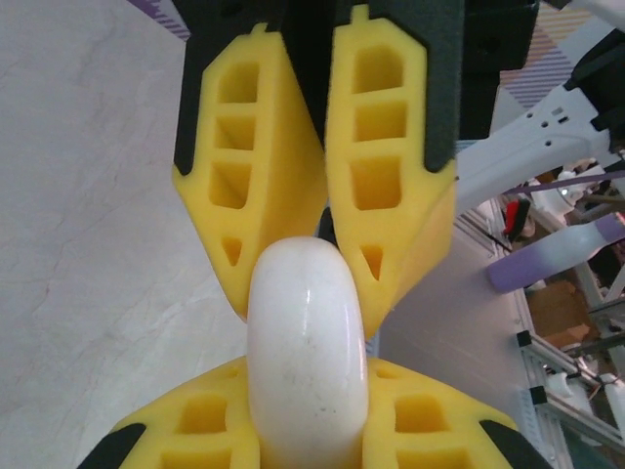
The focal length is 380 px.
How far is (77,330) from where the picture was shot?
1.036 ft

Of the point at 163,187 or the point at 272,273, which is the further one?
the point at 163,187

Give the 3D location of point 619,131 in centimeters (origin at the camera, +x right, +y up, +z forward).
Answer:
(26.6, 8.9, 32.3)

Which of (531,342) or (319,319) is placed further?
(531,342)

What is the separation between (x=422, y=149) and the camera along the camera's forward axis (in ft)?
0.24

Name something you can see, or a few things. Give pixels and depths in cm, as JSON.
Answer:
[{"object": "white case", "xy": [308, 352], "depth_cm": 5.9}]

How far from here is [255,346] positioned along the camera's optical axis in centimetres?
6.2

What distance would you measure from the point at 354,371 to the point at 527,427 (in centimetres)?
74.0

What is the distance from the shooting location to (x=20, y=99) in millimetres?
387

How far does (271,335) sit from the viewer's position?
6.1cm

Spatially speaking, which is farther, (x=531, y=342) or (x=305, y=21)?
(x=531, y=342)

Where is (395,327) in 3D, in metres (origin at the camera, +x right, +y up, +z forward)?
(0.130, -0.134, 0.560)

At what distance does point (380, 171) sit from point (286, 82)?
3.2 cm

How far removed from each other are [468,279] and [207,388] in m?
0.78

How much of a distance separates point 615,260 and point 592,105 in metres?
3.50

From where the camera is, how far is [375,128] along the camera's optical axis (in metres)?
0.08

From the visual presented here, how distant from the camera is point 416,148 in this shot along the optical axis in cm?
7.3

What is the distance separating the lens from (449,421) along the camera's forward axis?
0.198 ft
